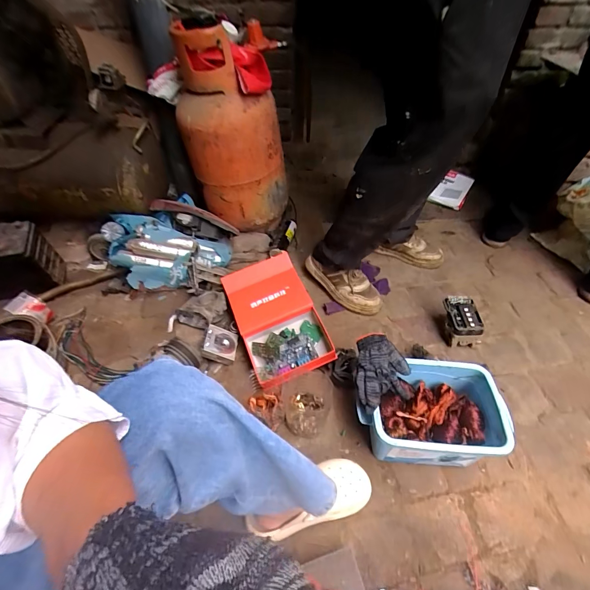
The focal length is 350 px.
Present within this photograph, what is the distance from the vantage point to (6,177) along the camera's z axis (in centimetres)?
107.8

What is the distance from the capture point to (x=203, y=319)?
100.2 cm

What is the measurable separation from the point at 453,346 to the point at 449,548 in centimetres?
47.9

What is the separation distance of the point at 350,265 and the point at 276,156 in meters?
0.43

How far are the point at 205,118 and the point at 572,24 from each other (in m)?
1.15

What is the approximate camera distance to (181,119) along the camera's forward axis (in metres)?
1.06

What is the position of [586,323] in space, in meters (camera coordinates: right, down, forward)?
(0.852, 0.083, 1.018)

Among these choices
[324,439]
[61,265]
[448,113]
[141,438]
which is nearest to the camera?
[141,438]

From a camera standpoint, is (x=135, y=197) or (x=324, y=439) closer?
(x=324, y=439)

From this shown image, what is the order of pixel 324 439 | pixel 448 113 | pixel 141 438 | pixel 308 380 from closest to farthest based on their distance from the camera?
1. pixel 141 438
2. pixel 448 113
3. pixel 324 439
4. pixel 308 380

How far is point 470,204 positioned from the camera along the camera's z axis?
4.314ft

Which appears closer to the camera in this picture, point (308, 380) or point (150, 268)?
point (308, 380)

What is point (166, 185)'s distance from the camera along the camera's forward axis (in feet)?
4.88

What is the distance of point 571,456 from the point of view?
0.78 m

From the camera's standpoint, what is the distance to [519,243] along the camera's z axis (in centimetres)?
125.3

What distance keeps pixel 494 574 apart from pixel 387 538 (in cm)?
19.2

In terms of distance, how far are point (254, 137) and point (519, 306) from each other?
95.2 centimetres

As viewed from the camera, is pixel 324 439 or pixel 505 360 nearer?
pixel 324 439

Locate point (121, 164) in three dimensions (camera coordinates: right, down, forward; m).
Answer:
(-0.508, -0.381, 1.021)

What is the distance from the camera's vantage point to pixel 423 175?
764 millimetres

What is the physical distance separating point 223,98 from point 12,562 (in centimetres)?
105.3

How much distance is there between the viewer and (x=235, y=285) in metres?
1.00

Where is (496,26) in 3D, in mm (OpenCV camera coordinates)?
(308, -409, 532)
